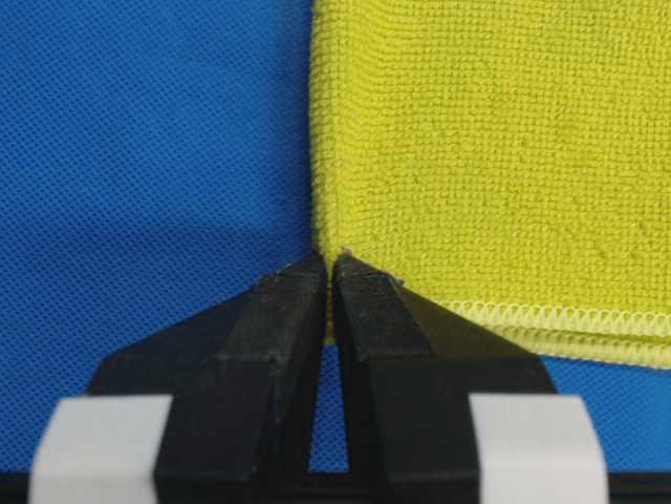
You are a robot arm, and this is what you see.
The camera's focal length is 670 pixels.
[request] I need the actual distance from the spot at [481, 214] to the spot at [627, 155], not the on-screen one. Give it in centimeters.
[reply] 4.1 centimeters
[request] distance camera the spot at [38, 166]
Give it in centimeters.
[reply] 16.3 centimeters
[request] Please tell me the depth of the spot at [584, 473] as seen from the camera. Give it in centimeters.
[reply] 7.0 centimeters
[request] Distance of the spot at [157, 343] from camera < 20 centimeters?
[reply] yes
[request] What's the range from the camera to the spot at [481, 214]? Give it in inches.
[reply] 6.5 inches
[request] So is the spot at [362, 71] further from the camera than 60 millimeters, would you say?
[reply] yes
